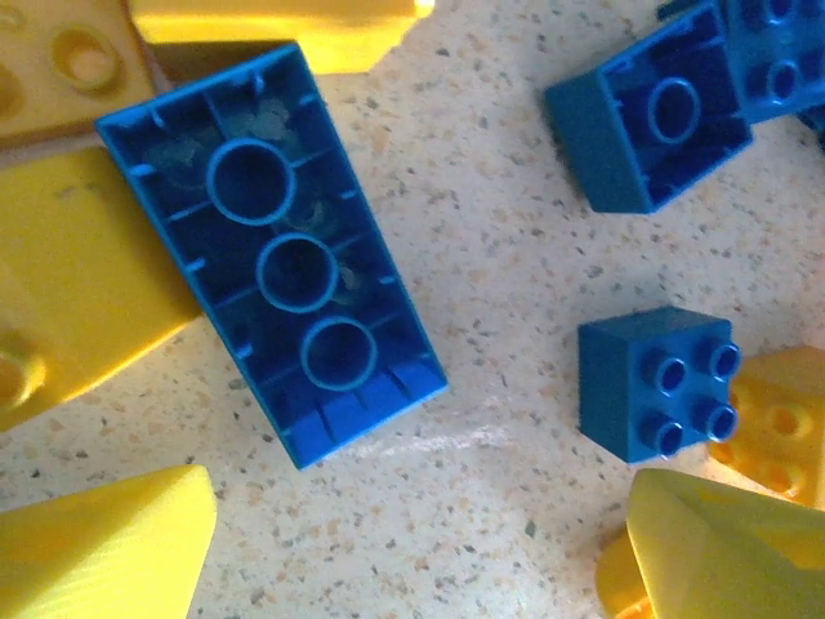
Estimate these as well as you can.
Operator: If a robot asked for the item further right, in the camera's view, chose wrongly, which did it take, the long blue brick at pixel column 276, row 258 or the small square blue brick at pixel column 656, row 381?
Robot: The long blue brick.
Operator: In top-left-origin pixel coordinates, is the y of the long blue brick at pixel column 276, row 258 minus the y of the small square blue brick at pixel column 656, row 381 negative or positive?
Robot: Negative.
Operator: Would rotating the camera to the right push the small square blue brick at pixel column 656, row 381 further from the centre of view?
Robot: No.
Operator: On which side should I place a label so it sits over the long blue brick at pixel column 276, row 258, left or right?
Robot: Left.
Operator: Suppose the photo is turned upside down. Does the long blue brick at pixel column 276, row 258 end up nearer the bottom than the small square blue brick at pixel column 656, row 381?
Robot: Yes.
